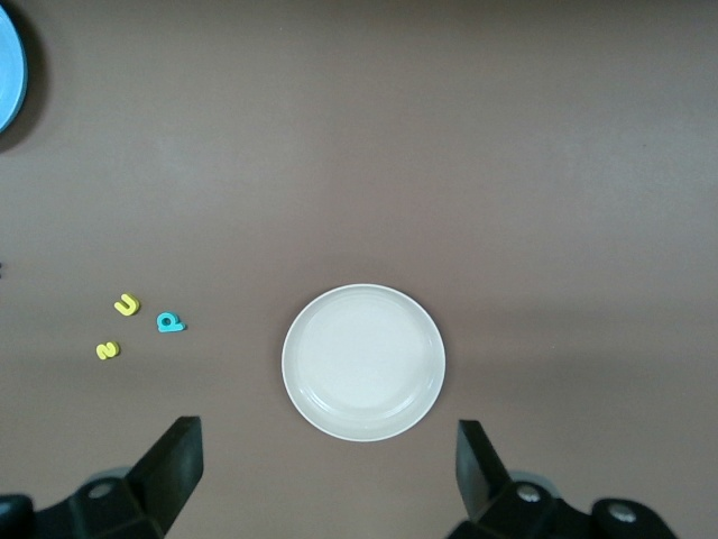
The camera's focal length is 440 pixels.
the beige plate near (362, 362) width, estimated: 20.0 centimeters
